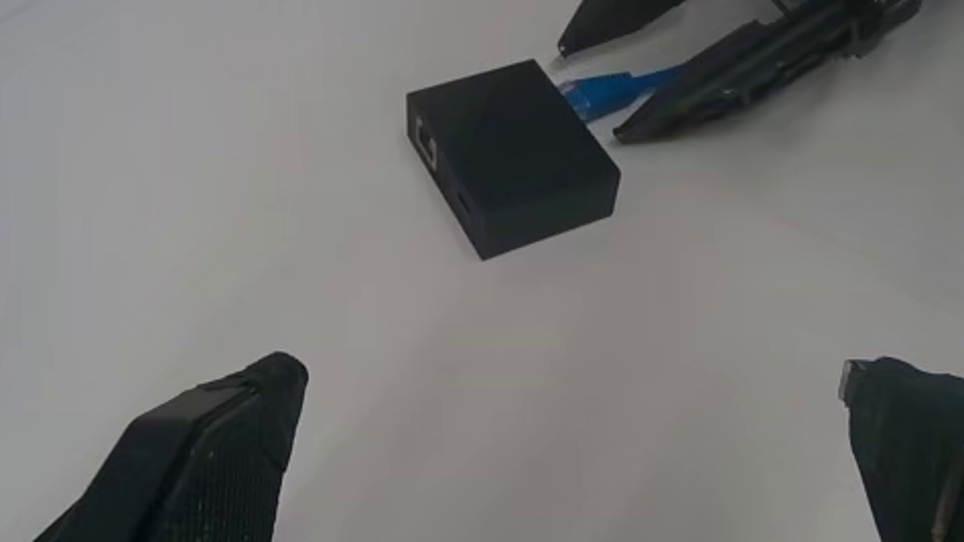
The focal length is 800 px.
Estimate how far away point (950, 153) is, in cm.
26.0
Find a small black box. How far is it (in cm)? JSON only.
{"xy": [512, 157], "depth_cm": 23.3}
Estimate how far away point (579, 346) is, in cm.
21.6
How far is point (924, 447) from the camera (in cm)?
8.1
